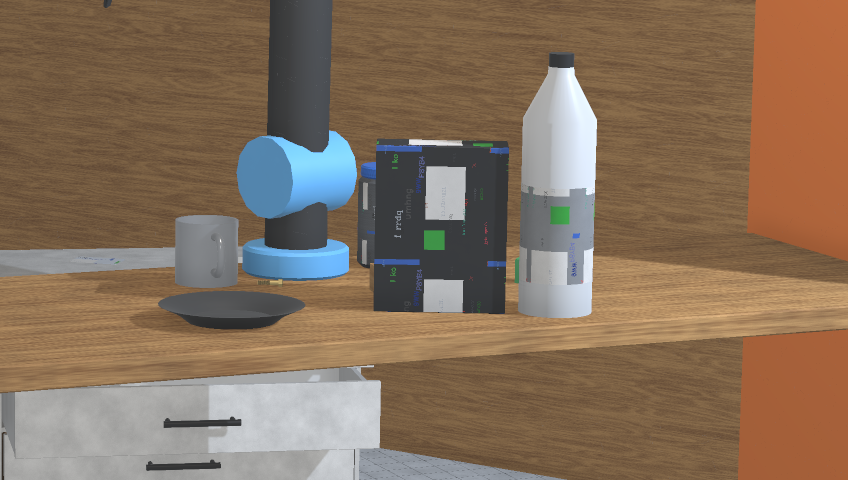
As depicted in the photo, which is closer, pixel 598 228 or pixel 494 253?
pixel 494 253

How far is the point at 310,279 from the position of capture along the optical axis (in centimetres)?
397.1

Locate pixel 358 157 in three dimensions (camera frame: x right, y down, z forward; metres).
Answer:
(-0.143, -0.180, 6.908)

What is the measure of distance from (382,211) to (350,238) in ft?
10.48

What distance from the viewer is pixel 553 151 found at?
372.6 centimetres

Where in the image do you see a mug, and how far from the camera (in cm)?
[206, 251], 390.0 cm

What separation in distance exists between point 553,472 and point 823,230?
2553 millimetres

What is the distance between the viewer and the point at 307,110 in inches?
155.90

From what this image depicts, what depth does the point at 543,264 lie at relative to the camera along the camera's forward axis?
3750 millimetres

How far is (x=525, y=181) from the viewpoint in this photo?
3.76 m

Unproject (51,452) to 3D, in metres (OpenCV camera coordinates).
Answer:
(-0.608, 0.347, 5.167)

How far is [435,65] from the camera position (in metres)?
6.77

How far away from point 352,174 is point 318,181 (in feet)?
0.20

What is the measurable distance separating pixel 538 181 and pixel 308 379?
1.89 meters

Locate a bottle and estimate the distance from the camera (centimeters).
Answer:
[557,197], 373.4 centimeters

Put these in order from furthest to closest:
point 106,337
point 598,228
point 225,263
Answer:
1. point 598,228
2. point 225,263
3. point 106,337

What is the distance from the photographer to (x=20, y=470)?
212.18 inches

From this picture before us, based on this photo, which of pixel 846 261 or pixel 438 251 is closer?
pixel 438 251

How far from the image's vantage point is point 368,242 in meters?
4.05
